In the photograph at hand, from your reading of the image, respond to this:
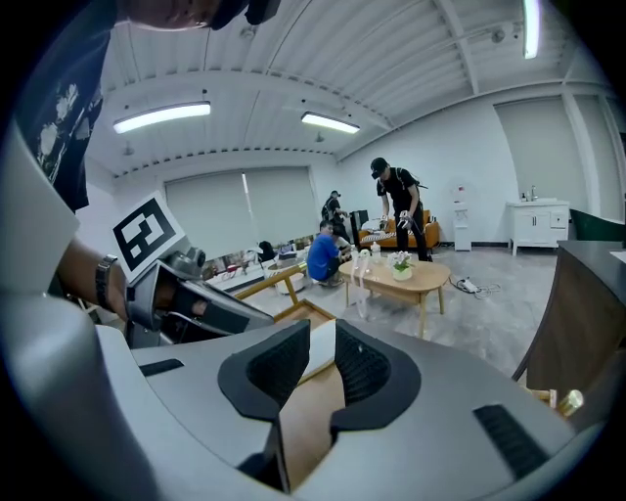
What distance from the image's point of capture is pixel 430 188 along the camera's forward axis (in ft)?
7.875

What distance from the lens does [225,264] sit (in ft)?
9.621

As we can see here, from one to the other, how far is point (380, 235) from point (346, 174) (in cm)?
211.6

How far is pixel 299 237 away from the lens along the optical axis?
12.597 feet

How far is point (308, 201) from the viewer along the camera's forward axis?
3.879 metres

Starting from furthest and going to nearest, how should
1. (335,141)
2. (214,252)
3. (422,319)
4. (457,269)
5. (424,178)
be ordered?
(335,141) > (214,252) > (424,178) > (457,269) > (422,319)

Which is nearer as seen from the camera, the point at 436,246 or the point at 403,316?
the point at 403,316

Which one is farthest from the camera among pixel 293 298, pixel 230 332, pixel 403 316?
pixel 403 316

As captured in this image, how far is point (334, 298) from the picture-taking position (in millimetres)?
1774

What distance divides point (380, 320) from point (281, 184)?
3.555m

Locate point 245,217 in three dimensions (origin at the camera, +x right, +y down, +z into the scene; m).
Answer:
(-1.695, -0.755, 3.125)

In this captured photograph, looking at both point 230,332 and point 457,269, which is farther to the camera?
point 457,269

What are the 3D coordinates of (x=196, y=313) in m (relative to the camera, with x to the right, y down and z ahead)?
(-0.112, 0.057, 0.104)

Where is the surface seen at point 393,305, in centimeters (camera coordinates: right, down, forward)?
(73.1, 54.9, 134.5)

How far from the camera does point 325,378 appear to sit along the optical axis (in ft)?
0.755

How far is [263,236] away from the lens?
3.372 meters

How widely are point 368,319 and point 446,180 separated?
9.321 ft

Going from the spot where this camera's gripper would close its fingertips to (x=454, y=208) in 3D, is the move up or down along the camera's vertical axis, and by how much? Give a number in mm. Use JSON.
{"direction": "up", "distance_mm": 772}

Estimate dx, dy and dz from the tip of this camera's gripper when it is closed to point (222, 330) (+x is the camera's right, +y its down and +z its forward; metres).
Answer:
(-0.083, 0.020, 0.006)

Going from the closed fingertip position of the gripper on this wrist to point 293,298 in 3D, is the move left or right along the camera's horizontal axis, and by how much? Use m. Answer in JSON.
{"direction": "left", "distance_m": 0.086}

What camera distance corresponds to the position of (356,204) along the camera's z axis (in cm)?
404.4

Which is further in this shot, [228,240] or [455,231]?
[228,240]

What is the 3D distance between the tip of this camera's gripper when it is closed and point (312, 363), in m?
0.224

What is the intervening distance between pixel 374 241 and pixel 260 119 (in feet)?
10.498

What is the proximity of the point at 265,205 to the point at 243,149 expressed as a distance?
138.4 centimetres

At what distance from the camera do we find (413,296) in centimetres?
82.2

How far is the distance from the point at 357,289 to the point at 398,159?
10.107 feet
